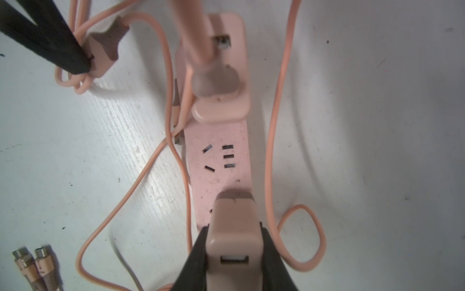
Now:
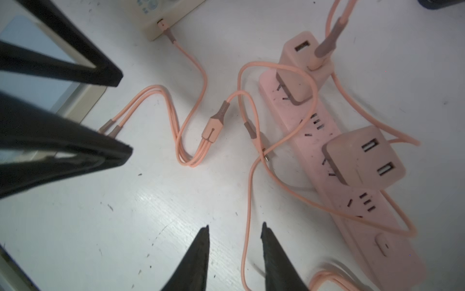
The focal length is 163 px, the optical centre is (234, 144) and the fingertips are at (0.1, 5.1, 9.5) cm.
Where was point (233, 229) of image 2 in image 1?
[105, 193]
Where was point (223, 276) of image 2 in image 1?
[73, 233]
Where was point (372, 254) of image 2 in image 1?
out of view
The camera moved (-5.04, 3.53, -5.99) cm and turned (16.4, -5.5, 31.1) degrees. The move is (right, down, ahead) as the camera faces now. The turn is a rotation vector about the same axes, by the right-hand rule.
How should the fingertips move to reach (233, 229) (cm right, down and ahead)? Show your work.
In image 1: (105, 193)
Lens distortion: small
With the camera's turn undone = (105, 193) rotated by (-16.4, 5.5, -31.1) degrees = (167, 311)
Parallax in y = 311 - 229 = 82 px
Pixels from centre = 311 - 144 = 167 px
Depth = (focal length * move down - pixels from centre * move ahead) / parallax = (163 * 3.53 - 167 * (-5.99)) / 82 = (575.39 - (-1000.33)) / 82 = 1575.72 / 82 = 19.2 cm
Right of the camera ~ 0.0 cm
Down from the camera ~ 9.4 cm
From the fingertips = (right, down, depth) - fingertips = (0.0, 9.4, 19.2) - (0.1, 5.1, 9.5) = (-0.1, 4.3, 9.7) cm
If I closed now, would that point be between the fingertips? no
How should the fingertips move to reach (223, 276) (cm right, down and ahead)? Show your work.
In image 1: (73, 233)
Lens distortion: small
With the camera's turn undone = (73, 233) rotated by (-16.4, 5.5, -31.1) degrees = (152, 386)
Parallax in y = 386 - 276 = 110 px
Pixels from centre = 386 - 144 = 242 px
Depth = (focal length * move down - pixels from centre * move ahead) / parallax = (163 * 3.53 - 242 * (-5.99)) / 110 = (575.39 - (-1449.58)) / 110 = 2024.97 / 110 = 18.4 cm
Right of the camera ~ -1.2 cm
Down from the camera ~ 13.9 cm
From the fingertips = (right, down, depth) - fingertips = (-1.2, 13.9, 18.4) - (0.1, 5.1, 9.5) = (-1.3, 8.8, 8.9) cm
If I closed now, would that point be between the fingertips? no
